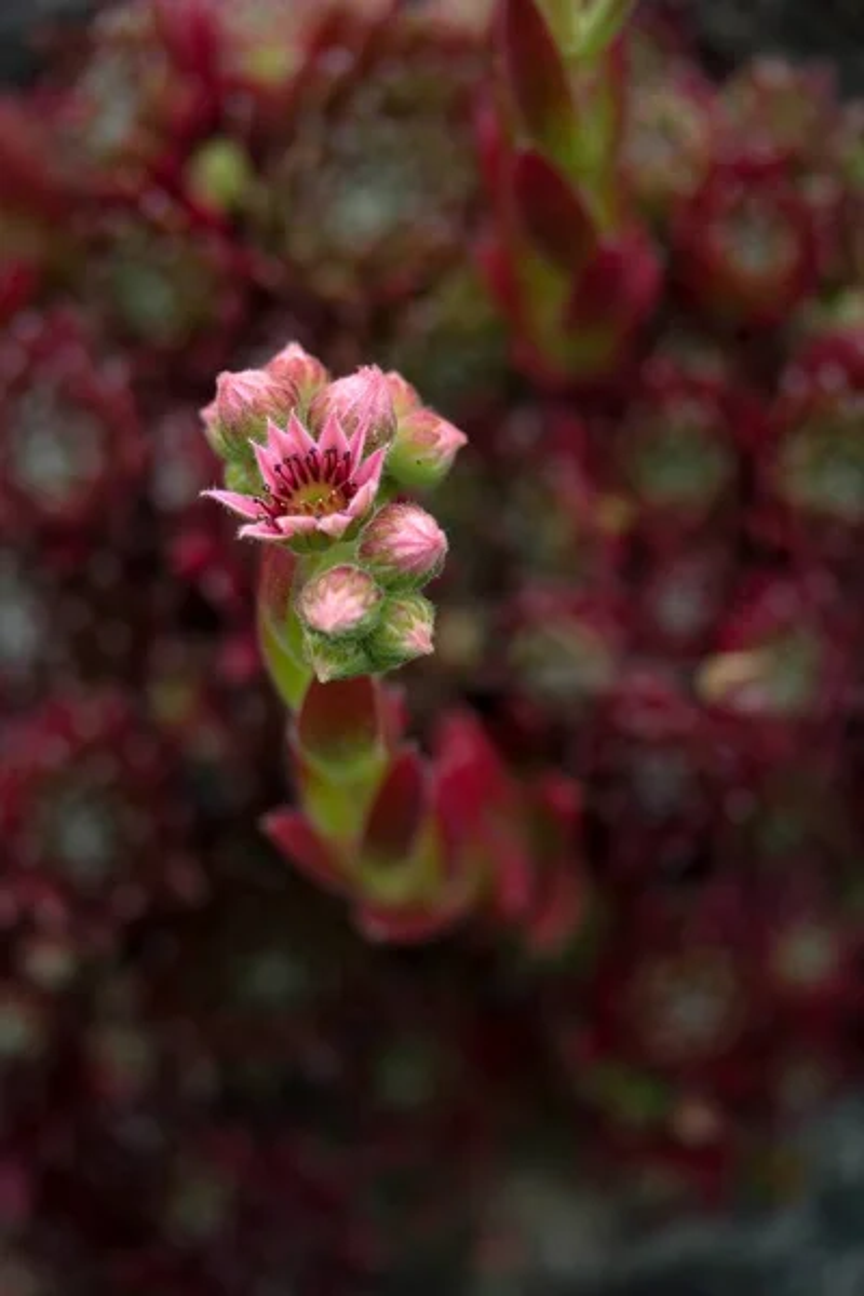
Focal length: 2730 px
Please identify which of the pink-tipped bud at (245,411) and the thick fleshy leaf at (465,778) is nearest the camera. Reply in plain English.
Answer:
Comparing the pink-tipped bud at (245,411) and the thick fleshy leaf at (465,778), the smaller distance from the camera belongs to the pink-tipped bud.
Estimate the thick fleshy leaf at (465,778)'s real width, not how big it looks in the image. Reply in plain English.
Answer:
A grasp on the thick fleshy leaf at (465,778) requires a jaw opening of about 1.1 cm.
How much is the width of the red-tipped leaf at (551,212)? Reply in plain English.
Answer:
The estimated width of the red-tipped leaf at (551,212) is 0.9 cm.
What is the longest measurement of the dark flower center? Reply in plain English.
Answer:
The estimated length of the dark flower center is 1.0 cm.
